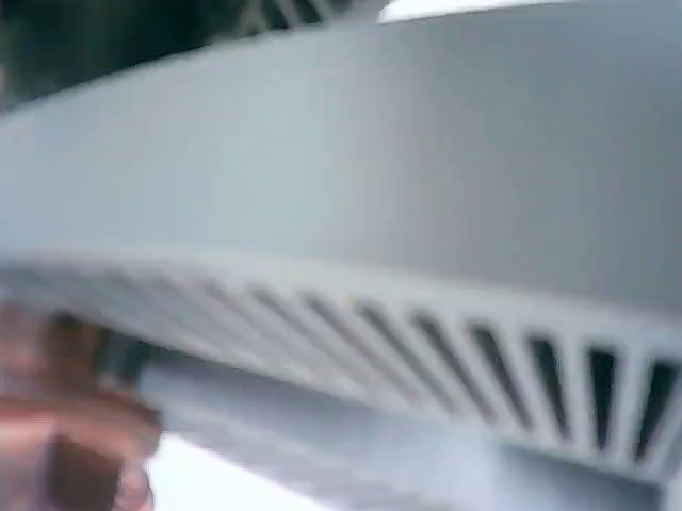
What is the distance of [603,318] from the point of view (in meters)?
0.081

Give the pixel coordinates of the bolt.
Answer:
(64,448)
